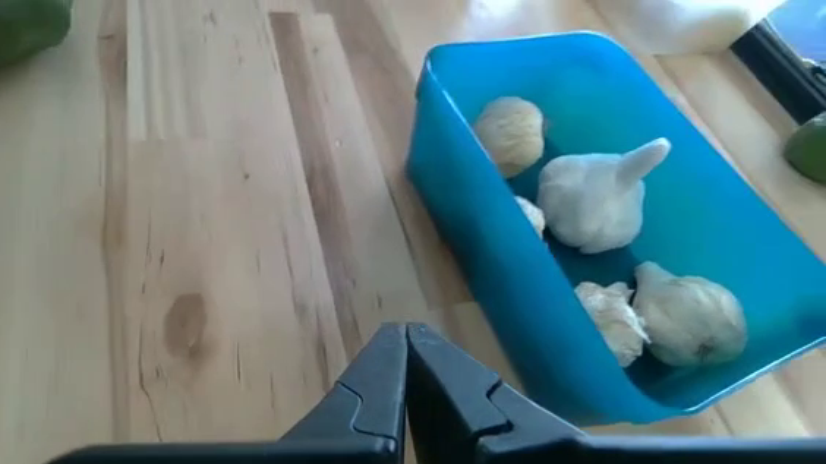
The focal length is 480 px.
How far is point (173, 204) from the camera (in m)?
0.229
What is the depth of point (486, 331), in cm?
22.8
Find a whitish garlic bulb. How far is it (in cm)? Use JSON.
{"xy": [690, 311], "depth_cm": 20.9}
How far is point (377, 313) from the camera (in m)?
0.222
